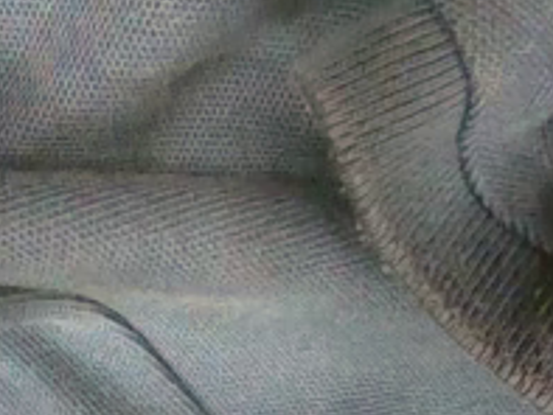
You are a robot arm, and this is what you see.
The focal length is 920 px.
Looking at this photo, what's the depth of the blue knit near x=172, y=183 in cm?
approximately 13.5 centimeters
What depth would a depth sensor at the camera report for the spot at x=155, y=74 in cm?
approximately 13.3 centimeters
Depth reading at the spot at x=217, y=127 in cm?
approximately 13.8 centimeters
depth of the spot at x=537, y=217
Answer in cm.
approximately 13.2 centimeters
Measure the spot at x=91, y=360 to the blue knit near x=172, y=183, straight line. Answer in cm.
approximately 3.6 centimeters
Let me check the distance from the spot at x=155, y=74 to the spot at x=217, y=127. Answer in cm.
approximately 1.3 centimeters
